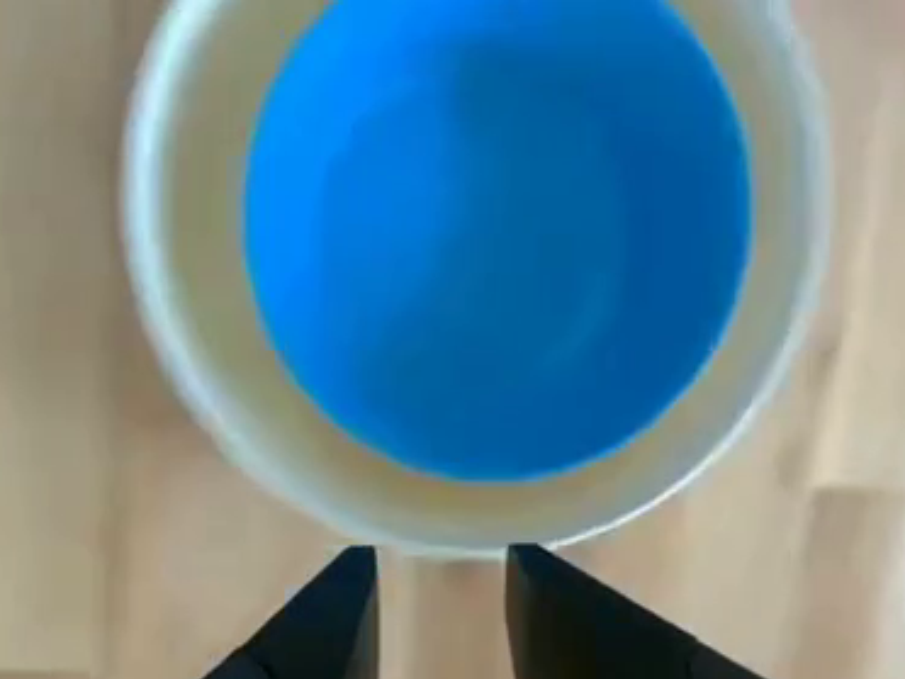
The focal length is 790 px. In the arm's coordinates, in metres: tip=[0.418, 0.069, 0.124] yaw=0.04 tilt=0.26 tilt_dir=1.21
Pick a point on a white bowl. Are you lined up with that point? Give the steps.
White bowl: at (225, 40)
Spot straight below the gripper: (390, 484)
Offset right in the picture: about -0.037 m
Offset up in the picture: about 0.098 m
Picture right, in the arm's axes = (cos(yaw), sin(yaw)) = (cos(0.04), sin(0.04)) = (0.999, 0.040)
Picture up, in the arm's axes = (-sin(yaw), cos(yaw)) = (-0.040, 0.999)
Move = offset right * picture right + offset up * picture up = -0.037 * (0.999, 0.040) + 0.098 * (-0.040, 0.999) = (-0.041, 0.096) m
Goal = tip + move = (0.418, 0.069) + (-0.041, 0.096) = (0.377, 0.165) m
Length of the move = sqrt((-0.041)^2 + 0.096^2) = 0.104 m
Lined up (within 0.02 m)? 0.104 >= 0.02, so no
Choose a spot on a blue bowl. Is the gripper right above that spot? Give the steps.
Blue bowl: at (499, 191)
Spot straight below the gripper: (390, 484)
Offset right in the picture: about 0.033 m
Offset up in the picture: about 0.074 m
Picture right, in the arm's axes = (cos(yaw), sin(yaw)) = (cos(0.04), sin(0.04)) = (0.999, 0.040)
Picture up, in the arm's axes = (-sin(yaw), cos(yaw)) = (-0.040, 0.999)
Move = offset right * picture right + offset up * picture up = 0.033 * (0.999, 0.040) + 0.074 * (-0.040, 0.999) = (0.030, 0.075) m
Goal = tip + move = (0.418, 0.069) + (0.030, 0.075) = (0.448, 0.144) m
Length of the move = sqrt(0.030^2 + 0.075^2) = 0.081 m
Lined up (within 0.02 m)? 0.081 >= 0.02, so no
